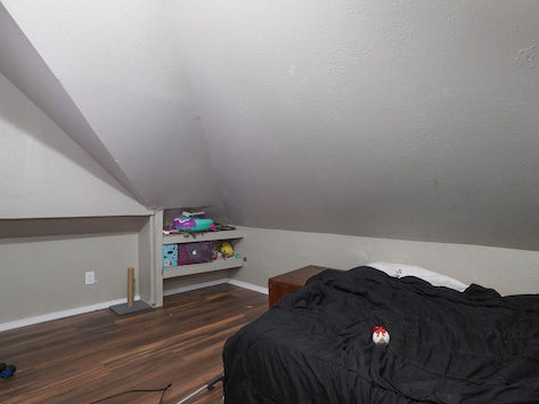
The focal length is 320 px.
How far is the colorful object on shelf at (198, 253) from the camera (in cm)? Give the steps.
Opposite edges: (177, 255), (214, 252)
Actual size ≈ 38.6 cm
Apparent size = √((214 − 177)² + (255 − 252)²) = 37 px
Depth = focal length × actual size / apparent size = 320 × 38.6 / 37 = 333.8 cm
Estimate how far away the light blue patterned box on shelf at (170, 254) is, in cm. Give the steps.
Opposite edges: (170, 244), (170, 267)
Actual size ≈ 23.2 cm
Apparent size = 267 − 244 = 23 px
Depth = focal length × actual size / apparent size = 320 × 23.2 / 23 = 322.8 cm
